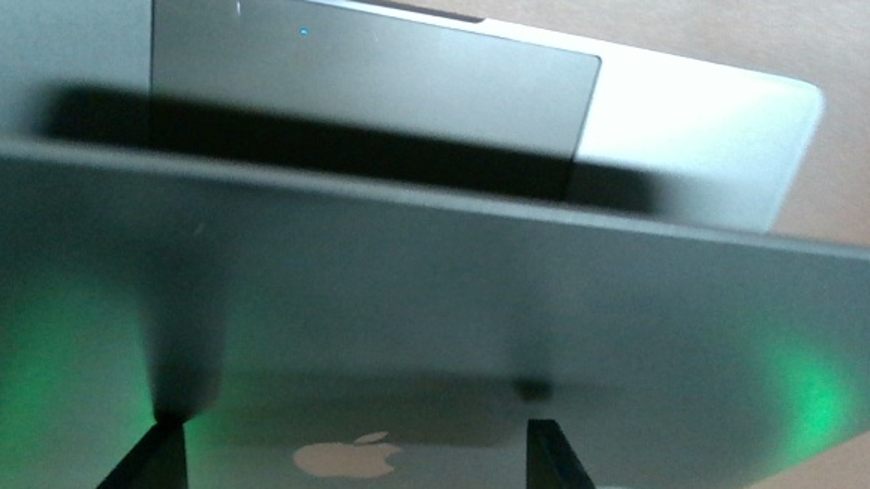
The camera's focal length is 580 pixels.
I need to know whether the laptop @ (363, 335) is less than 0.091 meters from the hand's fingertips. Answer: yes
